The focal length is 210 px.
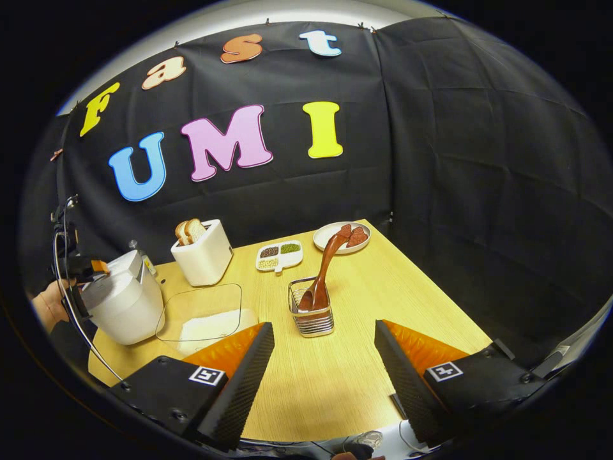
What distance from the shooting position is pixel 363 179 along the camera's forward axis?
0.914 m

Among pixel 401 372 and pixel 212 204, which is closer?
pixel 401 372

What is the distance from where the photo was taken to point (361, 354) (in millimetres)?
292

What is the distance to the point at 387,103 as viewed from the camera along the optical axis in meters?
0.761

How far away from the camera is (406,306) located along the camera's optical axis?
37.3 centimetres

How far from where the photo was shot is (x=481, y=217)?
534 millimetres

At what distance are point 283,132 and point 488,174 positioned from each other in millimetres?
804

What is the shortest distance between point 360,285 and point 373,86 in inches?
39.63

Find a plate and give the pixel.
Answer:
(324, 237)

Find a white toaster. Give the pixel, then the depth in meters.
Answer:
(202, 255), 0.548 meters

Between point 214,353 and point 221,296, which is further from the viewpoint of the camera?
point 221,296

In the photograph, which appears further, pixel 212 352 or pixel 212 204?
pixel 212 204

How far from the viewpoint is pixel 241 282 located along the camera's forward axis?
0.582 metres

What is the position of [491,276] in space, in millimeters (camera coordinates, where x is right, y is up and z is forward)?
(699, -199, 515)

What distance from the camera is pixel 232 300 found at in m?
0.503

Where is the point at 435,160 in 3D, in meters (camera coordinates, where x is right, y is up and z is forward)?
(0.513, 0.327, 0.664)

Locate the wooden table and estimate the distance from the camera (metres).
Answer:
(359, 300), 0.425 metres

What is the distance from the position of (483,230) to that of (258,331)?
794 mm

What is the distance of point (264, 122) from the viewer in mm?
724

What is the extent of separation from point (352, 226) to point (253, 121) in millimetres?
625

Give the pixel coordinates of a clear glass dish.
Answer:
(202, 317)

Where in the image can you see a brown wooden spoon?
(324, 266)

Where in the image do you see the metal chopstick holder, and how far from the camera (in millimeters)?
(311, 317), 335 millimeters
